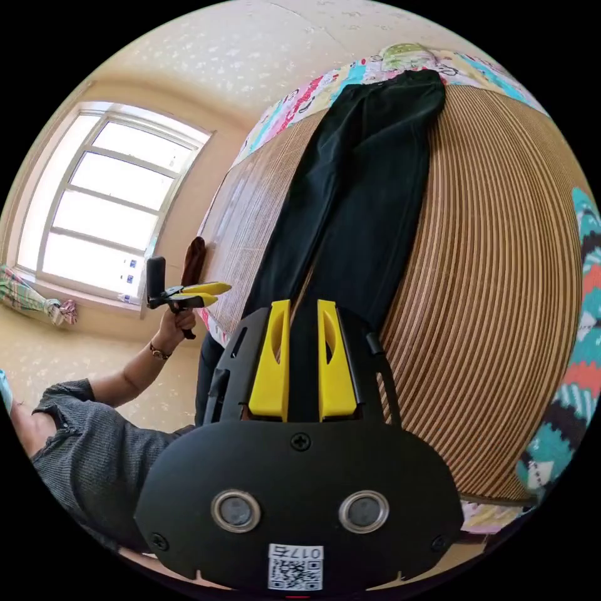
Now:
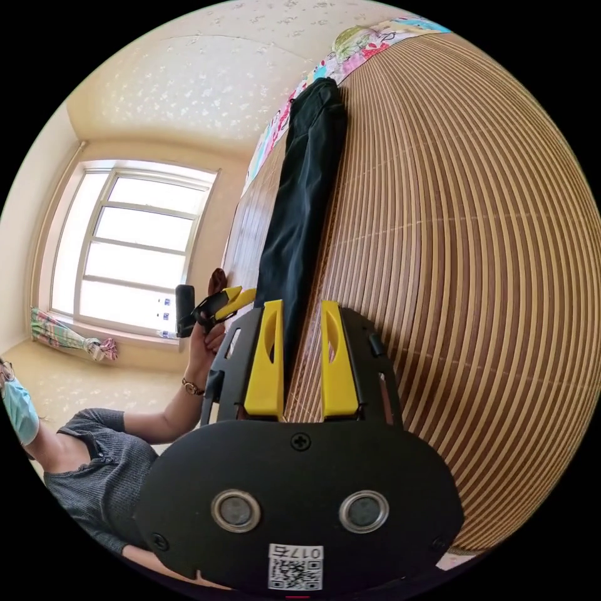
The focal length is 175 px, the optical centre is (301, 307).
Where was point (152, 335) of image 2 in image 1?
[114, 298]
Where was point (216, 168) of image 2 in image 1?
[211, 129]
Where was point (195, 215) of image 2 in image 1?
[177, 173]
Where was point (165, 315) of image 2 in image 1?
[129, 278]
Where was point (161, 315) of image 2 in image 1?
[125, 278]
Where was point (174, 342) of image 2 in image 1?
[135, 307]
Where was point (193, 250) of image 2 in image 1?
[169, 211]
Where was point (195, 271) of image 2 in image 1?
[167, 233]
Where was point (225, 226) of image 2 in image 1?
[207, 191]
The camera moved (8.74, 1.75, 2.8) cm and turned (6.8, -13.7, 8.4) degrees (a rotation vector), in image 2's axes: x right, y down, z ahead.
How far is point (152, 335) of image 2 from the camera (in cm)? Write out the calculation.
Match in image 1: (114, 298)
Lens distortion: too large to triangulate
Depth by eye ≈ 137.8 cm
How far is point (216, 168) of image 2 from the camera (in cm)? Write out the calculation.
Match in image 1: (211, 129)
Lens distortion: too large to triangulate
Depth by eye ≈ 131.0 cm
